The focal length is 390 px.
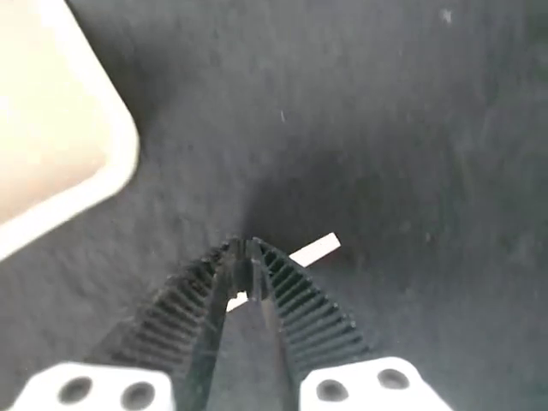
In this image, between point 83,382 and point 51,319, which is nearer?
point 83,382

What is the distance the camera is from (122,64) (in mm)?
130

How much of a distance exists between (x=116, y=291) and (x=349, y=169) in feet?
0.325

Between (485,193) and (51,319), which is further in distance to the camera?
(51,319)

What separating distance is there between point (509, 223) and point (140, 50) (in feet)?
0.424

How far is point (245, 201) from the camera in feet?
0.439

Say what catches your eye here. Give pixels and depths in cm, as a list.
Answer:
- loose chopstick [314, 250]: 13.4 cm

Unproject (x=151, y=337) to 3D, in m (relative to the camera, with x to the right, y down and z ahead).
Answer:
(-0.027, 0.032, 0.089)

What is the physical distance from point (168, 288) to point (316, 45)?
83mm

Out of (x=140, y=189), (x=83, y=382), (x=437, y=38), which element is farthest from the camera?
(x=140, y=189)

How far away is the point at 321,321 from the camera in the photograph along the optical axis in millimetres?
95

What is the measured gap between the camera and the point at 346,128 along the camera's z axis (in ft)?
0.401

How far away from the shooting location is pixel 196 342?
88 mm

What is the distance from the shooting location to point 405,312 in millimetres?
133

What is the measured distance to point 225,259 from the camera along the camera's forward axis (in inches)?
4.61

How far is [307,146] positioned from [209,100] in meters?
0.036

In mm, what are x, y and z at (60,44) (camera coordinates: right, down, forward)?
(-66, -49, 124)

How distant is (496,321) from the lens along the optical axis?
127 mm
